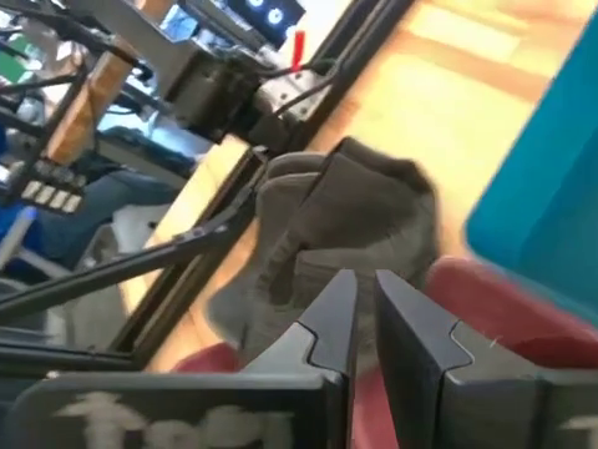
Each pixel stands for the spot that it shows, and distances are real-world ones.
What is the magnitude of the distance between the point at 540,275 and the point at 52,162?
5.092 ft

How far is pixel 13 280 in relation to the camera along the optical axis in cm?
148.2

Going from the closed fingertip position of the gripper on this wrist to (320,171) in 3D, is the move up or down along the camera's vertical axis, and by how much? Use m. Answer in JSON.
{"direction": "up", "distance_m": 0.063}

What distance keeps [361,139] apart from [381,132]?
0.080 feet

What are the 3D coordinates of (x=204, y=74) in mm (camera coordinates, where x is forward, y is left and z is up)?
(392, 88, 142)

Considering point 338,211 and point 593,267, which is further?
point 338,211

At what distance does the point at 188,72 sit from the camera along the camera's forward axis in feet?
1.29

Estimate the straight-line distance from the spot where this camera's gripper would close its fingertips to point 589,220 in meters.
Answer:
0.22

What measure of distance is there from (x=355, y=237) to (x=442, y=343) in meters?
0.26

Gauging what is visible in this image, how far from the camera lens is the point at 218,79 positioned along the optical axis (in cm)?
39.2

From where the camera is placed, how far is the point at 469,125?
0.34 meters

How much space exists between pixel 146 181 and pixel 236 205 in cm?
124.6

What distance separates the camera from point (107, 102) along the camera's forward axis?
4.269 ft

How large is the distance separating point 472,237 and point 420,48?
244 mm

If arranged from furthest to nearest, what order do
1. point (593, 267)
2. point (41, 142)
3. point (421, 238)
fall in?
point (41, 142) > point (421, 238) > point (593, 267)

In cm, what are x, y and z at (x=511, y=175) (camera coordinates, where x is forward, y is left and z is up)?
(24.4, -13.4, 3.1)

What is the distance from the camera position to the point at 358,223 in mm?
326

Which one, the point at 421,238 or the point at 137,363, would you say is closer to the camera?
the point at 421,238

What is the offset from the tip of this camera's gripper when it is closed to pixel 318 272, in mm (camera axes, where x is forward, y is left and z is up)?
(223, 3, -20)

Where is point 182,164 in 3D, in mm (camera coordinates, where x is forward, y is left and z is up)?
(1672, 463, 243)

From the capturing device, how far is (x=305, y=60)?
0.52 metres

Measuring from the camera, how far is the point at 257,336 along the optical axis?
0.34 meters

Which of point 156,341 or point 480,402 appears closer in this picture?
point 480,402

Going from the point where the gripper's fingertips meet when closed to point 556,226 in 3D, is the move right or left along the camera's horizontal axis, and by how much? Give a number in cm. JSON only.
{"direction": "right", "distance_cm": 15.7}

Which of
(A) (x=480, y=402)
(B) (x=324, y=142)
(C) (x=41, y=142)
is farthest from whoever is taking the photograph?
(C) (x=41, y=142)

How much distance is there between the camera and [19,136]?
4.553ft

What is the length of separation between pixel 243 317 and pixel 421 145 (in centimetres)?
22.0
